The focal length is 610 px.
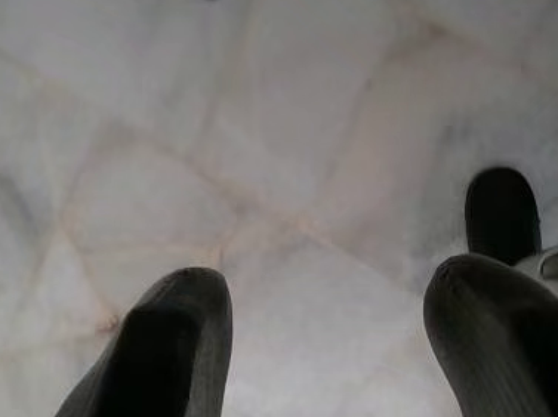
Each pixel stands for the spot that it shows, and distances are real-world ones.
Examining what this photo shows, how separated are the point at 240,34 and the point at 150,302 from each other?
2.037ft

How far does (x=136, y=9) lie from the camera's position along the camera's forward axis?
0.69 metres

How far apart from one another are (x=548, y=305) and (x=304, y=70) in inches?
23.82

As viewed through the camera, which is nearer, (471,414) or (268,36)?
(471,414)

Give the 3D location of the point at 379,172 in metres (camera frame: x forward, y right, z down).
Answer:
(0.650, 0.109, -0.039)

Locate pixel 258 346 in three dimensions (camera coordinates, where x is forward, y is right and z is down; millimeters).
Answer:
(693, -25, 162)

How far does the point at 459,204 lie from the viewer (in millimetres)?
638

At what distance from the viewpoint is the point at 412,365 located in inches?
26.04

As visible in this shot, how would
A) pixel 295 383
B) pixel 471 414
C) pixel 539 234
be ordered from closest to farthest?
pixel 471 414 < pixel 539 234 < pixel 295 383

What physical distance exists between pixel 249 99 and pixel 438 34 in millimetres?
213

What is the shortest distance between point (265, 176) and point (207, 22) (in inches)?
7.15

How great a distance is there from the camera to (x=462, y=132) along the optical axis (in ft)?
2.08

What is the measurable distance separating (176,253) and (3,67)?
0.31m

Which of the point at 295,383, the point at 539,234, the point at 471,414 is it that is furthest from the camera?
the point at 295,383

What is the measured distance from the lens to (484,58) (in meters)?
0.62

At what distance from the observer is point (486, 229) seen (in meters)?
0.61

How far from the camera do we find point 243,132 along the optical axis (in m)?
0.67

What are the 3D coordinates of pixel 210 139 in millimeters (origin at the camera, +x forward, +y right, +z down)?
(681, -77, -77)

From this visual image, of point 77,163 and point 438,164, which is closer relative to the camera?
point 438,164

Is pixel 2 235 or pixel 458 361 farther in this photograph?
pixel 2 235

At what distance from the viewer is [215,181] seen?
0.68m

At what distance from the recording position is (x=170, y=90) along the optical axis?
686 millimetres

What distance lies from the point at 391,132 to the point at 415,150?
32mm
